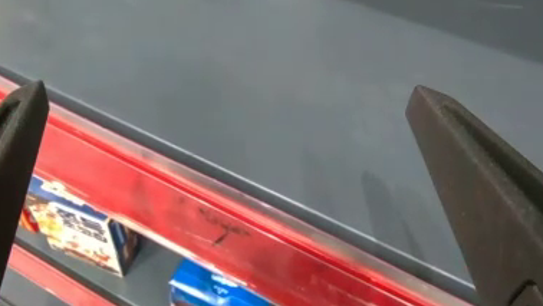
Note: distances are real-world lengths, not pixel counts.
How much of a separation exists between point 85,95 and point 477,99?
20.1 centimetres

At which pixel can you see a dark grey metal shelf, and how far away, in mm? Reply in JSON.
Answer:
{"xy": [170, 13], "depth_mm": 265}

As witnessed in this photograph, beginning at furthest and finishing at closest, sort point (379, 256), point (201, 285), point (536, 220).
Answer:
point (201, 285), point (379, 256), point (536, 220)

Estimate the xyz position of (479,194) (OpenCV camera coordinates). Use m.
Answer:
(0.041, 0.008, 0.102)

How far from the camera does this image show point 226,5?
0.903ft

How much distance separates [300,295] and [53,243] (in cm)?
43.2

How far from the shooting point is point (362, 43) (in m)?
0.271

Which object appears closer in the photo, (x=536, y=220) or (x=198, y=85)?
(x=536, y=220)

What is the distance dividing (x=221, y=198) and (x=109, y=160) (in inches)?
2.30

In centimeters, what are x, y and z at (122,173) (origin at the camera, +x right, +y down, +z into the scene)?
(-7.2, 1.0, 22.2)

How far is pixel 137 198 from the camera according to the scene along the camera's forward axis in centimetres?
22.6

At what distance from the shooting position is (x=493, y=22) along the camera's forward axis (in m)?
0.294

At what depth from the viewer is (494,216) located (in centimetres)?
9.8

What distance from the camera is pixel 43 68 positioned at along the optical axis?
23.0 cm

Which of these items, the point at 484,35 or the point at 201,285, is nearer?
the point at 484,35

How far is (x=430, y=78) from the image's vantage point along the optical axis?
0.863ft

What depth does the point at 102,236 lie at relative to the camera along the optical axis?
18.87 inches

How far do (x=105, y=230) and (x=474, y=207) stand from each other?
42.2 cm
